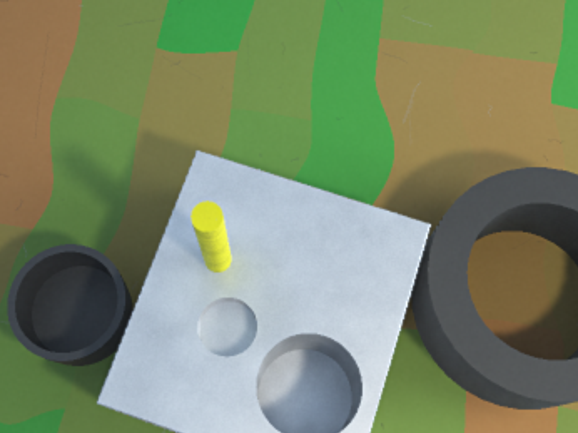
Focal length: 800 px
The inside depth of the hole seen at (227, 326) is 9 millimeters.
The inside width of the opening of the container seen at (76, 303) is 50 millimeters.
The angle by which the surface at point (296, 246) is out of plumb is 90°.
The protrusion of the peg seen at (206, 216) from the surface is 66 millimeters.
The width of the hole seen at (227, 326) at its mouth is 27 millimeters.
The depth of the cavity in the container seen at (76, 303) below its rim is 25 millimeters.
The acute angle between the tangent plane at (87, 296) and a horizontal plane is 0°.
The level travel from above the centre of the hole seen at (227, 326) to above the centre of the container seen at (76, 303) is 82 millimeters.
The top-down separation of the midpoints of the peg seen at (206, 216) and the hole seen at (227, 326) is 31 millimeters.
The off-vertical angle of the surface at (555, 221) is 0°.
